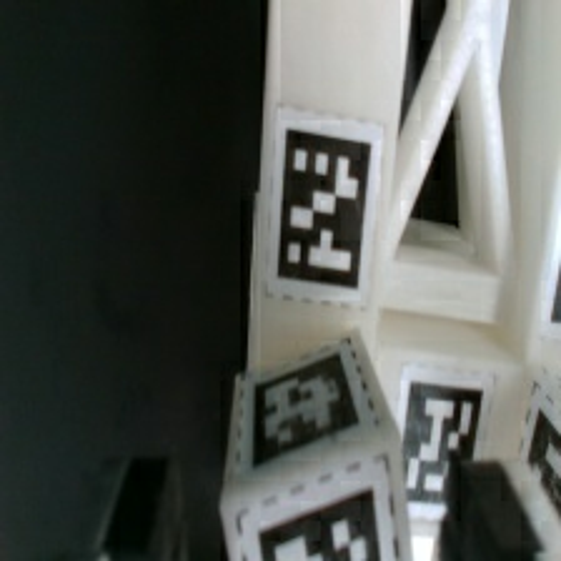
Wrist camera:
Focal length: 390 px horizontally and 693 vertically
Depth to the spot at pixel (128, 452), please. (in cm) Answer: Around 20.7cm.
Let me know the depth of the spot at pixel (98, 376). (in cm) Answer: Estimated at 19.9cm.
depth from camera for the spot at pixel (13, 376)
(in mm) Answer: Looks like 196mm.
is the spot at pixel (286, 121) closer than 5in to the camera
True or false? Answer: True
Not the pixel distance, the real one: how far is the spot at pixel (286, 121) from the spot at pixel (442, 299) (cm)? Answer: The distance is about 5.2cm.
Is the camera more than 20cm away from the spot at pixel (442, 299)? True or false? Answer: False
